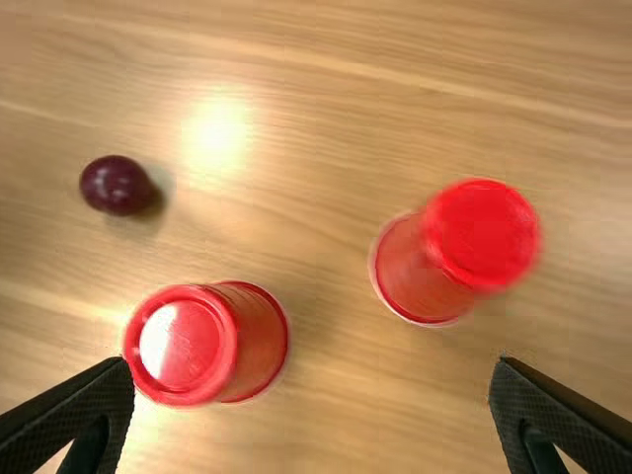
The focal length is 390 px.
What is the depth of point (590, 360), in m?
0.30
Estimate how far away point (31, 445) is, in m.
0.06
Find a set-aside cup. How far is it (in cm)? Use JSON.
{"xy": [202, 341], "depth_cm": 19.8}
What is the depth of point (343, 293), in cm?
31.6
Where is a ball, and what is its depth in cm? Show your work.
Position in the image: (117, 184)
Edge pixels: (86, 201), (144, 172)
Size in pixels = sqrt((144 - 86)^2 + (201 - 172)^2) = 65 px
Real size: about 5.1 cm
Distance from the camera = focal length * real size / size in pixels = 390 * 5.1 / 65 = 30.6 cm
